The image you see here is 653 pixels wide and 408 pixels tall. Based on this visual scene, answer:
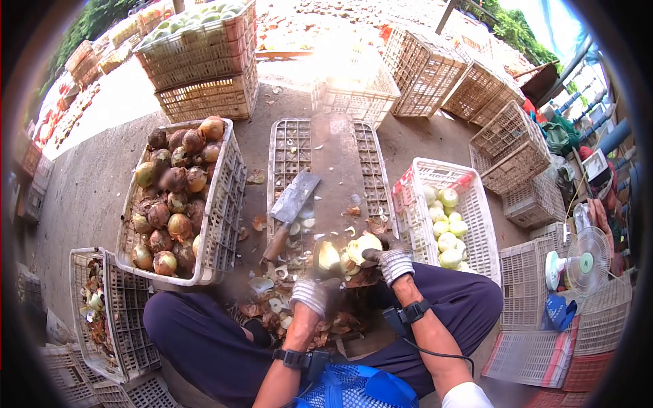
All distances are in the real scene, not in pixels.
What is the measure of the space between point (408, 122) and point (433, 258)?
2.954 ft

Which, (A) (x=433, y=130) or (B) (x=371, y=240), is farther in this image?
(A) (x=433, y=130)

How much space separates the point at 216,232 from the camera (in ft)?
1.835

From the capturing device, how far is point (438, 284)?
0.444m

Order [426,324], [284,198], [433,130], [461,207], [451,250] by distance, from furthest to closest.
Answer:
[433,130], [461,207], [451,250], [284,198], [426,324]

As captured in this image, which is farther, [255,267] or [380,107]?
[380,107]

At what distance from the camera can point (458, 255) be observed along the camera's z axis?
2.164ft

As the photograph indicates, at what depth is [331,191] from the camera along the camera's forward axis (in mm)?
540

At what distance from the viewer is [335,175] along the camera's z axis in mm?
562

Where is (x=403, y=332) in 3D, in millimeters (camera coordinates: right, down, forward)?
(165, 248, 370)

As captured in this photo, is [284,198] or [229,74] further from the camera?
[229,74]

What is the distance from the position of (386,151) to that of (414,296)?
82.8 cm

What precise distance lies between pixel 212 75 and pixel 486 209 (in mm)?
1255

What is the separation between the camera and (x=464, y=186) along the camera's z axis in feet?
2.508

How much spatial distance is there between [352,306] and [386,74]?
1038 millimetres

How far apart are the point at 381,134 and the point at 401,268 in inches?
34.18

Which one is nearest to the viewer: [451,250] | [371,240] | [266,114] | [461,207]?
[371,240]

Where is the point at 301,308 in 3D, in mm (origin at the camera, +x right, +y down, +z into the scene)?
(-44, 174, 363)

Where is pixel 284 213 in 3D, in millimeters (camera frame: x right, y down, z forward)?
(-98, -4, 510)

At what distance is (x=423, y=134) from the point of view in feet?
3.600

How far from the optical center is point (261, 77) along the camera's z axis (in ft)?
3.412

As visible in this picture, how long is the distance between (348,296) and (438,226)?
0.431 m

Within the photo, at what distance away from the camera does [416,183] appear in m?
0.631
